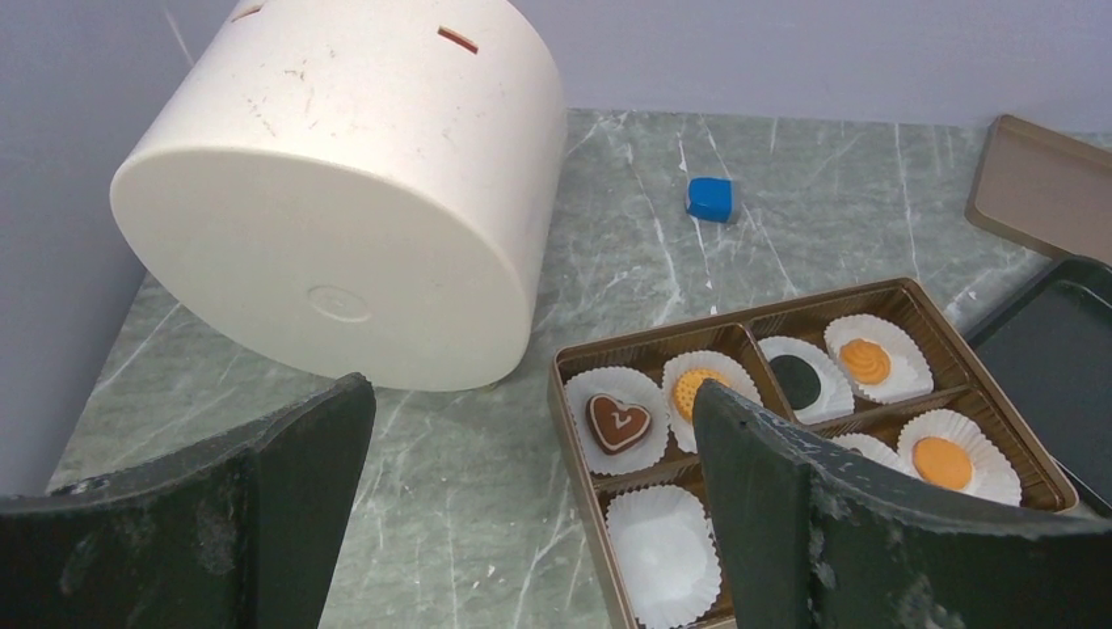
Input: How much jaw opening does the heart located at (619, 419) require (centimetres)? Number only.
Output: 4.2
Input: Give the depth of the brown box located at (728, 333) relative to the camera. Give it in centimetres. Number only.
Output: 45.0
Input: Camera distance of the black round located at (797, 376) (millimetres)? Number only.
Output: 461
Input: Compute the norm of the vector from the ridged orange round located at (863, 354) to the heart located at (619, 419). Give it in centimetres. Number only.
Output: 22.2
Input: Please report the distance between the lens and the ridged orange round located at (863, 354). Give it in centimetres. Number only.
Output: 47.6
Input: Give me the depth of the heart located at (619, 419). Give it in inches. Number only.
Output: 16.9
